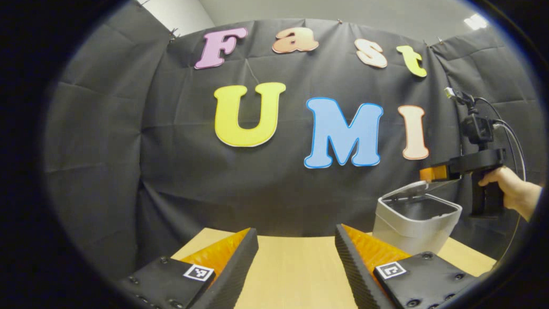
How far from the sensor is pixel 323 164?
69.0cm

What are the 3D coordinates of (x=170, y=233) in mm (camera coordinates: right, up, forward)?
(-627, -517, 757)

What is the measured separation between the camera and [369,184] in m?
0.69

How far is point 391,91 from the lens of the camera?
66.9 cm

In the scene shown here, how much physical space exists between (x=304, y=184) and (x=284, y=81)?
1.764 feet

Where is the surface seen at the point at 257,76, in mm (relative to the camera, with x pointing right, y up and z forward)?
(-92, 425, 736)

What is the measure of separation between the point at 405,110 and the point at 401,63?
0.37 m

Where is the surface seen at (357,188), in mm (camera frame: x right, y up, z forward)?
(380, -181, 696)

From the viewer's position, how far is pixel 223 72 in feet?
2.47

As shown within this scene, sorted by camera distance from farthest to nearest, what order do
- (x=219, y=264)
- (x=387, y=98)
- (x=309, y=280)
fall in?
(x=387, y=98)
(x=309, y=280)
(x=219, y=264)

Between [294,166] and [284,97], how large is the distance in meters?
0.35

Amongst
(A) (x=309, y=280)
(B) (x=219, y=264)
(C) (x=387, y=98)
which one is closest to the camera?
(B) (x=219, y=264)

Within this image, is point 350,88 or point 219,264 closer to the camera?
point 219,264

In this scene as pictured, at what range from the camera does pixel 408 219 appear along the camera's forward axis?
264mm

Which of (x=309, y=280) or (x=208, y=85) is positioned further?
(x=208, y=85)

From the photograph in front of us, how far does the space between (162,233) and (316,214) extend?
0.90 meters

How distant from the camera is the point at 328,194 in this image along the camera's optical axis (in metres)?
0.70

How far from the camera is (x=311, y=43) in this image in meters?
0.72

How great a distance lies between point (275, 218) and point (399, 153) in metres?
0.70

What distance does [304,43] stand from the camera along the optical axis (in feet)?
2.38

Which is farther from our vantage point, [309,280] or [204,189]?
[204,189]

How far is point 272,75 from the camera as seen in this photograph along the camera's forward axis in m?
0.73

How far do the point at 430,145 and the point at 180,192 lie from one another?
1.39 meters
